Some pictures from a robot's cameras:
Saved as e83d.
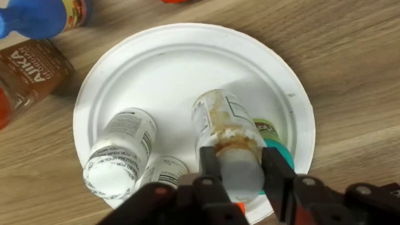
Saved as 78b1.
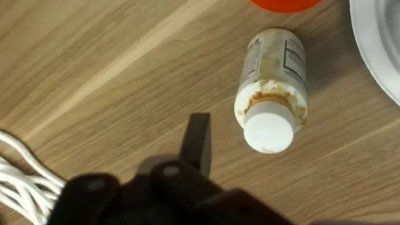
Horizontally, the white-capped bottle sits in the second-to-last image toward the left.
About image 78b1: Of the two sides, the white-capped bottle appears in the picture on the right.
